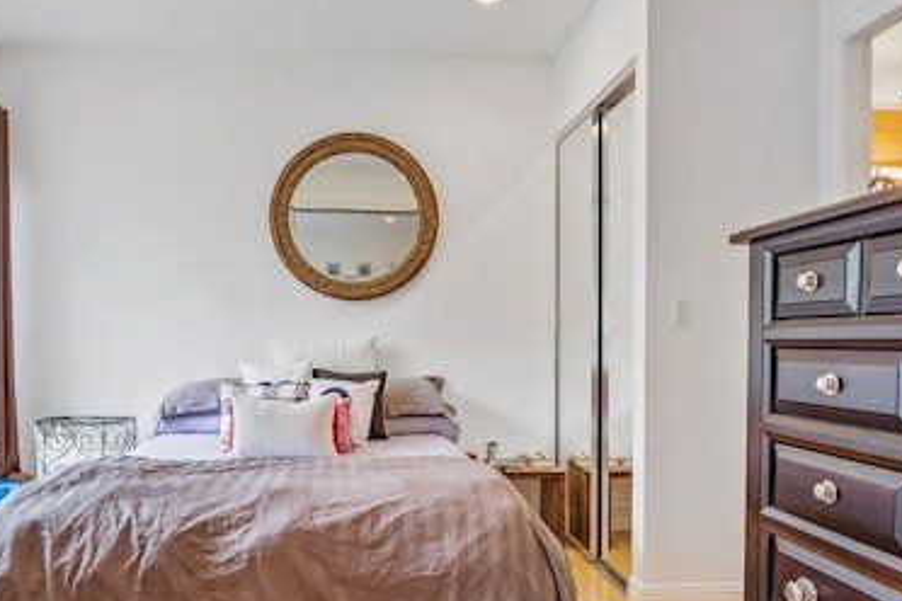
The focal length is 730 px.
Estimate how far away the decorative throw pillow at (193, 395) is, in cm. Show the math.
Opposite edges: (157, 414), (229, 380)
Real size ≈ 39.8 cm
Size in the image = √((229 - 157)² + (414 - 380)²) = 80 px
Distance from the camera = focal length · real size / size in the image = 730 · 39.8 / 80 = 363.2 cm
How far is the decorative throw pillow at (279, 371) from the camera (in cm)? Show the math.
Opposite edges: (240, 373), (312, 369)
Real size ≈ 35.8 cm
Size in the image = √((312 - 240)² + (373 - 369)²) = 72 px
Distance from the camera = focal length · real size / size in the image = 730 · 35.8 / 72 = 363.0 cm
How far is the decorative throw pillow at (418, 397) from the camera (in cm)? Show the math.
Opposite edges: (383, 399), (444, 396)
Real size ≈ 30.5 cm
Size in the image = √((444 - 383)² + (399 - 396)²) = 61 px
Distance from the camera = focal length · real size / size in the image = 730 · 30.5 / 61 = 365.0 cm
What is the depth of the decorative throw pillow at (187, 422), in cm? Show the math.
Opposite edges: (155, 423), (221, 421)
Real size ≈ 32.7 cm
Size in the image = √((221 - 155)² + (423 - 421)²) = 66 px
Distance from the camera = focal length · real size / size in the image = 730 · 32.7 / 66 = 361.7 cm
